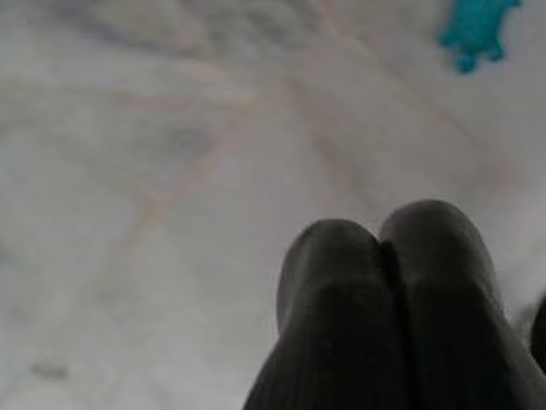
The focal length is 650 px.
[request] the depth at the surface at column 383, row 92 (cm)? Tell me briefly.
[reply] Roughly 61.7 centimeters from the viewpoint.
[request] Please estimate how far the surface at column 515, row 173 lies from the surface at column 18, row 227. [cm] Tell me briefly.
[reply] Straight line: 48.3 centimeters.
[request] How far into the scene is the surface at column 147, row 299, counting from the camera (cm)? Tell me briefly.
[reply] 62.9 centimeters from the camera.
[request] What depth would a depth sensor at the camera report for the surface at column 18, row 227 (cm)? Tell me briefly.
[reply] Approximately 63.8 centimeters.
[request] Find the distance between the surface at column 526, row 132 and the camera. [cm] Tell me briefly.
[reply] 60.9 centimeters from the camera.
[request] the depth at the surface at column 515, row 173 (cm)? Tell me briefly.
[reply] Close to 60.9 centimeters.
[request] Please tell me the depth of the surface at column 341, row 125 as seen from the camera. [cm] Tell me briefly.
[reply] Somewhere near 61.9 centimeters.
